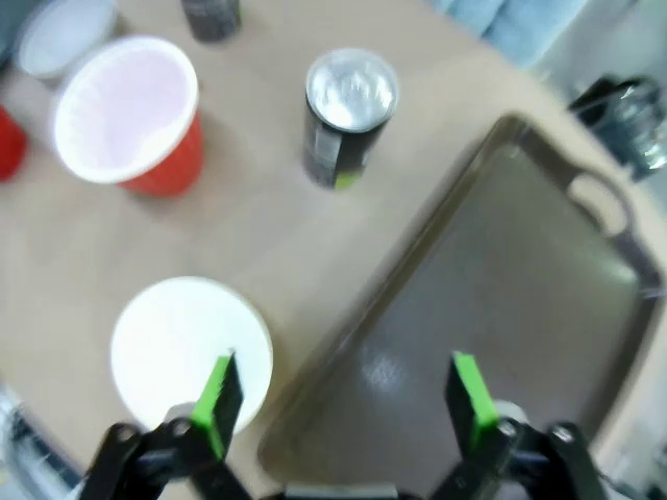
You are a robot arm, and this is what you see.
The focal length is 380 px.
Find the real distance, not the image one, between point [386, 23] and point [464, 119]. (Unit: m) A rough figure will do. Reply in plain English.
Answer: 0.13 metres or so.
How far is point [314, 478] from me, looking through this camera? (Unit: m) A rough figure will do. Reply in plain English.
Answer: 0.27 metres from the camera.
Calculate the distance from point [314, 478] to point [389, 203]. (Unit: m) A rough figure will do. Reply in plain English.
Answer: They're about 0.24 metres apart.
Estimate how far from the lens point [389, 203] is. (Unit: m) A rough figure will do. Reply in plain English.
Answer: 0.31 metres from the camera.
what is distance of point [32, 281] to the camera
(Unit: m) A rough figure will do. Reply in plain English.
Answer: Approximately 0.27 metres.
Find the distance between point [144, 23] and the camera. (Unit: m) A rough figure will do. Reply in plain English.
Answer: 0.30 metres from the camera.
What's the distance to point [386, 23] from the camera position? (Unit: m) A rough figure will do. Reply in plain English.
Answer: About 0.33 metres.
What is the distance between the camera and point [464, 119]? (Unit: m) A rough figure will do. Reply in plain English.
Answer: 0.33 metres.
